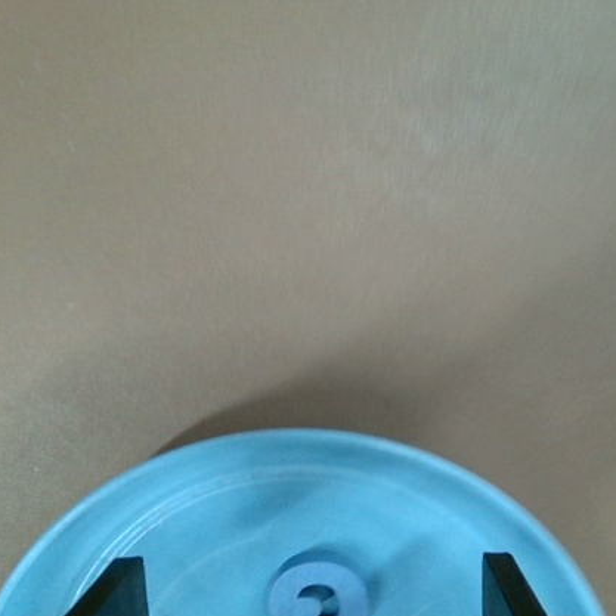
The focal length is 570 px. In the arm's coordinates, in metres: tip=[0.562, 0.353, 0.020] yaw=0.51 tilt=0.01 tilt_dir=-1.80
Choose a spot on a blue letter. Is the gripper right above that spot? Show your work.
Blue letter: at (321, 603)
Going straight down, the gripper lands at: (318, 536)
Error right in the picture ~ 0.001 m
Error up in the picture ~ -0.019 m
Picture right, in the arm's axes = (cos(yaw), sin(yaw)) = (cos(0.51), sin(0.51)) = (0.873, 0.488)
Picture up, in the arm's axes = (-sin(yaw), cos(yaw)) = (-0.488, 0.873)
Move = error right * picture right + error up * picture up = 0.001 * (0.873, 0.488) + (-0.019) * (-0.488, 0.873) = (0.010, -0.016) m
Goal = tip + move = (0.562, 0.353) + (0.010, -0.016) = (0.572, 0.337) m
Distance to move = sqrt(0.010**2 + (-0.016)**2) = 0.019 m
Lined up (within 0.02 m)? 0.019 < 0.02, so yes
